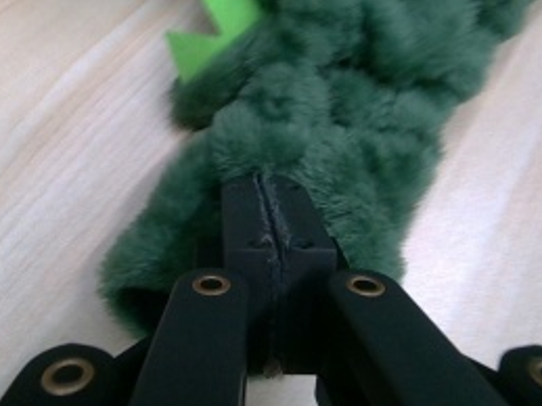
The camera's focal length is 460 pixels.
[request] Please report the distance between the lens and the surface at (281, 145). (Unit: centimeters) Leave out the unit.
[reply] 9.8
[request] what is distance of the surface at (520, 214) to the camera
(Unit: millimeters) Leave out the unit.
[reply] 139
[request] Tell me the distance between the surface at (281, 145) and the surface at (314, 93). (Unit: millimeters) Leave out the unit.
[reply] 15
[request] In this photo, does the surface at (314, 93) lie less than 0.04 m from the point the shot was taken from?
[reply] Nope.
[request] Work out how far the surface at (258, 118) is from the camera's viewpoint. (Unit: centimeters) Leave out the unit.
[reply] 9.9
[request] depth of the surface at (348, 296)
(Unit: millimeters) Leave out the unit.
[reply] 70
